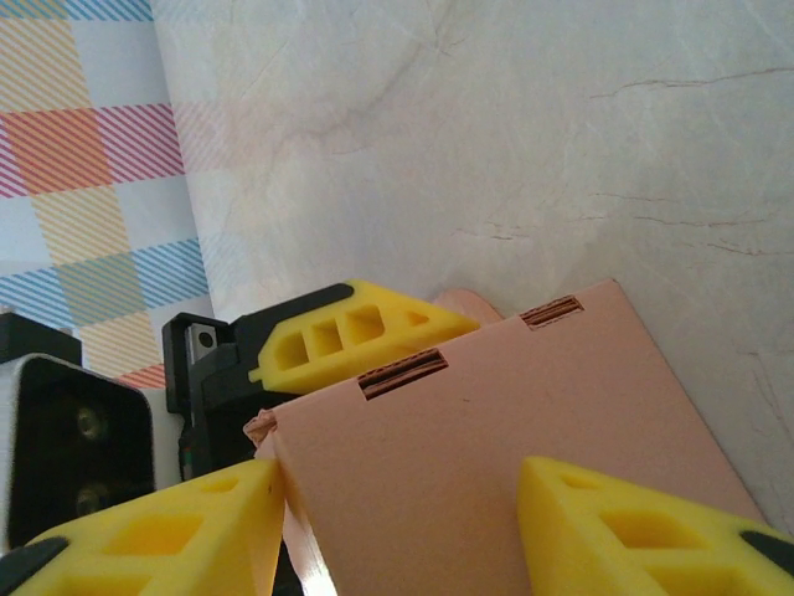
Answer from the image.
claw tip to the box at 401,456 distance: 6 mm
